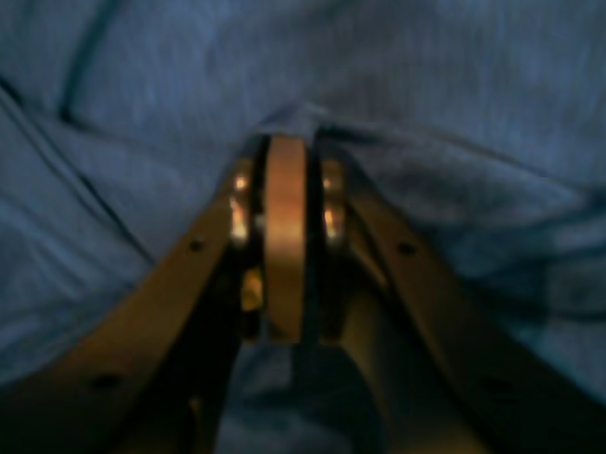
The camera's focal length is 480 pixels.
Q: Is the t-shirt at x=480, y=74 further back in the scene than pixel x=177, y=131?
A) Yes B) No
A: B
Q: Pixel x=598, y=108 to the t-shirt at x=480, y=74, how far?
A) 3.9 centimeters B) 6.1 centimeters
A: A
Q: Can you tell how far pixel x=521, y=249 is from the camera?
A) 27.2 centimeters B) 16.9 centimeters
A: B
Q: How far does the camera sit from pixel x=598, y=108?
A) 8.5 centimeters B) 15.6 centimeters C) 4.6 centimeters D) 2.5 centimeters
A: B
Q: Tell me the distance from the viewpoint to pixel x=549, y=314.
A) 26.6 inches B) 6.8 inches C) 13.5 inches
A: B
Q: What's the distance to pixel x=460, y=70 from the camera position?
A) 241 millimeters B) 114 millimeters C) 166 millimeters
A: C
